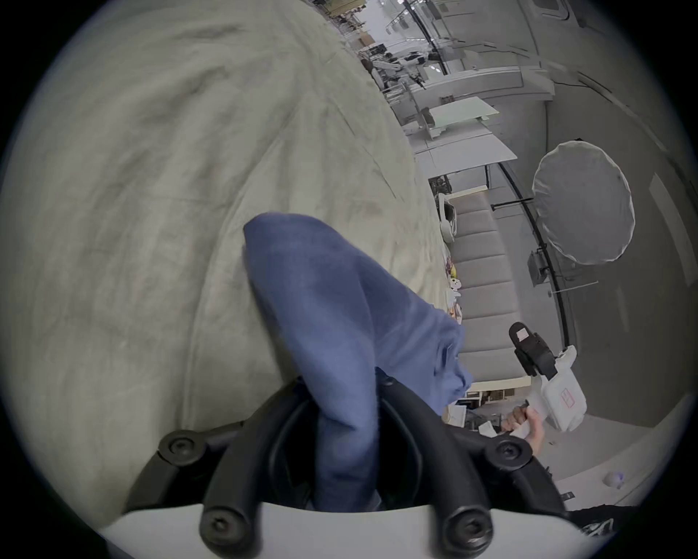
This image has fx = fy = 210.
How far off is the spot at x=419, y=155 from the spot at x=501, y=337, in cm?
~330.5 centimetres
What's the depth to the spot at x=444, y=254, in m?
~0.868 metres
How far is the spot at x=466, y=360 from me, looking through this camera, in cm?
~83.5 centimetres
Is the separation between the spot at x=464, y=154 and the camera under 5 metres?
yes
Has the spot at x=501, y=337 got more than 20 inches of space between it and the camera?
yes
